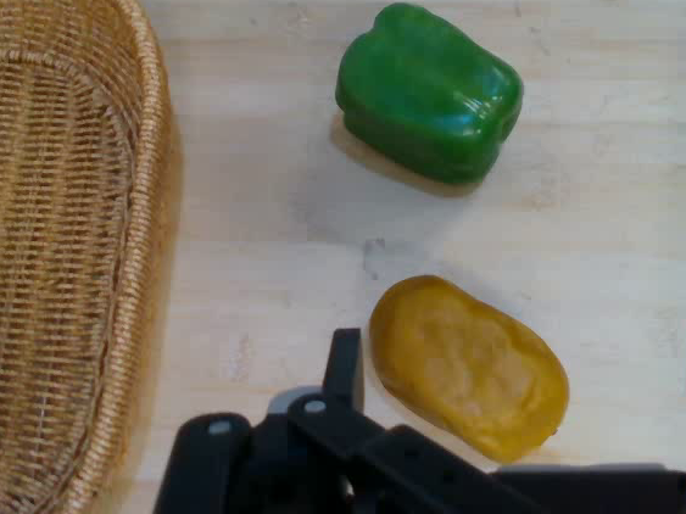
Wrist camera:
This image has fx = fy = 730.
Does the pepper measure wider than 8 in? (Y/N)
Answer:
N
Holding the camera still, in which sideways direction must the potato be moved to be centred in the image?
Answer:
left
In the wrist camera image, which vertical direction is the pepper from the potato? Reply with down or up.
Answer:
up
